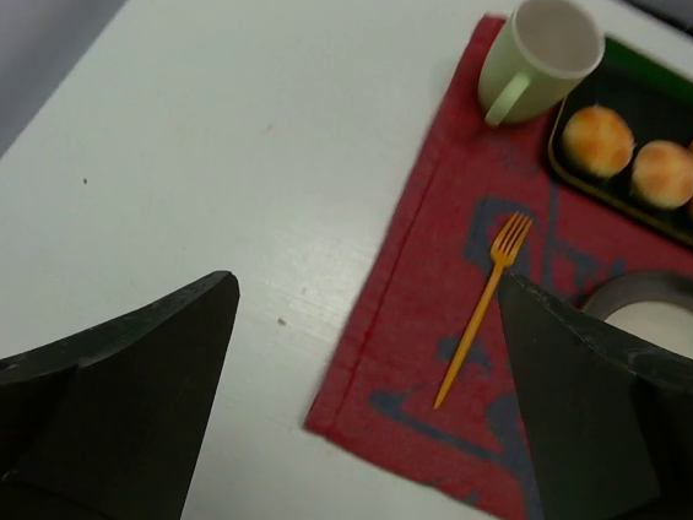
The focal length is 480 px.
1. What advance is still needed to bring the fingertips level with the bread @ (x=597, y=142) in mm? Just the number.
260
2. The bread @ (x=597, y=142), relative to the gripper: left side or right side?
right
